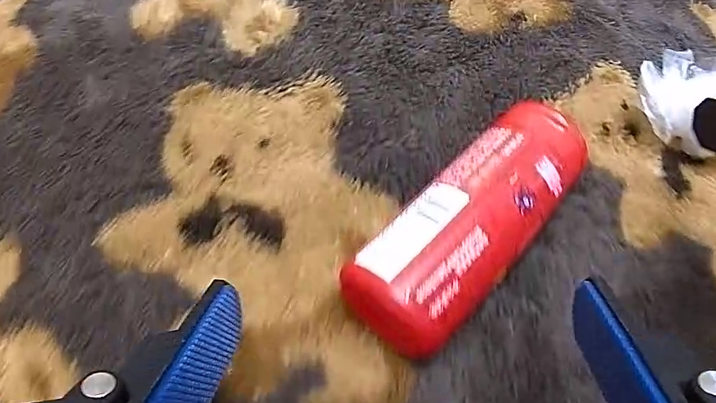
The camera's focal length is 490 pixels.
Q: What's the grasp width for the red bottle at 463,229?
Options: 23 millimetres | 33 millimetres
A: 33 millimetres
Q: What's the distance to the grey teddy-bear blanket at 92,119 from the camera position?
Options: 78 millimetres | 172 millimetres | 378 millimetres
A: 172 millimetres
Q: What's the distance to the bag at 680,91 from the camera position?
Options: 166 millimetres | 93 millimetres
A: 166 millimetres
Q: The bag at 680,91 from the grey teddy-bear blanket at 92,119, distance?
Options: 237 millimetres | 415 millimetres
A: 237 millimetres
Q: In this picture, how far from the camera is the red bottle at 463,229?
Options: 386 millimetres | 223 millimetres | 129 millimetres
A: 129 millimetres
